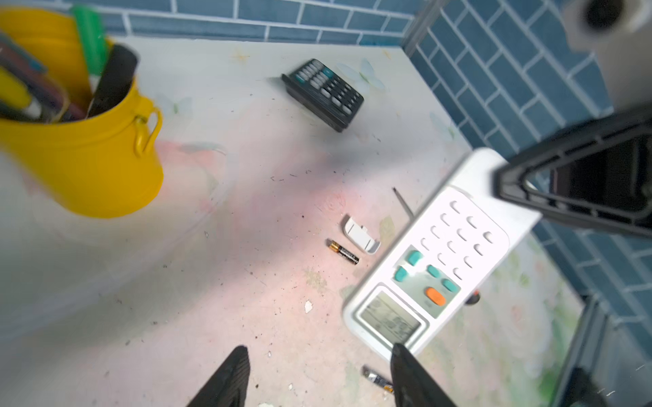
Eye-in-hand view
### Could you estimate how far the black calculator is from the fingertips of the gripper?
About 389 millimetres.

### Which side would I find the white remote control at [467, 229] on relative to my fingers, left or right?
Right.

### does the tool need to go right to center on the teal key at [401, 273]
Return a boolean.
True

### Along the line the hand is pointing, how far ahead of the fingertips does the white remote control lie?
About 60 millimetres.

### Project the fingertip-to-teal key at [401, 273] vector onto the approach axis: how long is it?
About 51 millimetres.

